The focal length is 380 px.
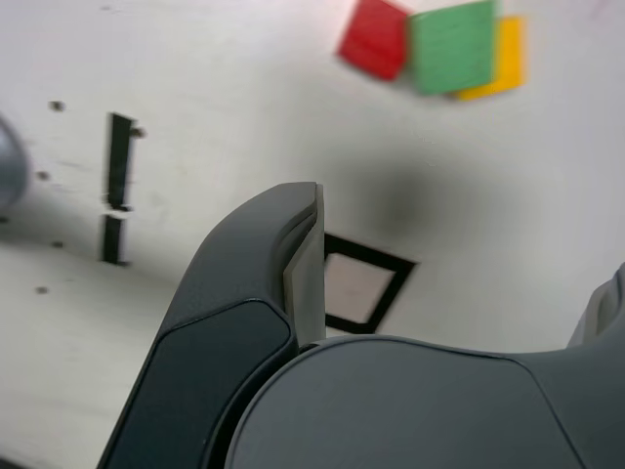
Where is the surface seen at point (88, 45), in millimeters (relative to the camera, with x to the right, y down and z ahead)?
(-162, -138, 276)

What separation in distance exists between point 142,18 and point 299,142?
0.139m

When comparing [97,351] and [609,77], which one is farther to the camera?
[97,351]

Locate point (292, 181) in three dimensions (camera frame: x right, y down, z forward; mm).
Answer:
(-14, -45, 318)

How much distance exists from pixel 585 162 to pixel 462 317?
0.567 ft

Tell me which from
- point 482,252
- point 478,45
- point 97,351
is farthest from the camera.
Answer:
point 97,351

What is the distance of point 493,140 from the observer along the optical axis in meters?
0.286

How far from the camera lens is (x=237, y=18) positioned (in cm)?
26.0

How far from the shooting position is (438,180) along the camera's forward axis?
0.306 metres

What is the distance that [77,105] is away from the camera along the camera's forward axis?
11.74 inches

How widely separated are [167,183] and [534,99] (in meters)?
0.293

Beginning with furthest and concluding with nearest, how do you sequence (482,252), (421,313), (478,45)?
1. (421,313)
2. (482,252)
3. (478,45)

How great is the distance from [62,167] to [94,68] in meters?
0.095

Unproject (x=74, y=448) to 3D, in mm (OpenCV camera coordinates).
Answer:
(-335, 306, 539)

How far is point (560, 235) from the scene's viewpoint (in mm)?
321

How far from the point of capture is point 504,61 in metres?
0.252

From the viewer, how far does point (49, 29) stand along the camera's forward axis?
0.894ft

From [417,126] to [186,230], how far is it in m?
0.219

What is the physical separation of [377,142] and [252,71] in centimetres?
10.7

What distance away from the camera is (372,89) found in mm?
276

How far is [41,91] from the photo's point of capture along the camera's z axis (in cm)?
29.5

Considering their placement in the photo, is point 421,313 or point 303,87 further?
point 421,313

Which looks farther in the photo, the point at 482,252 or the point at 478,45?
the point at 482,252
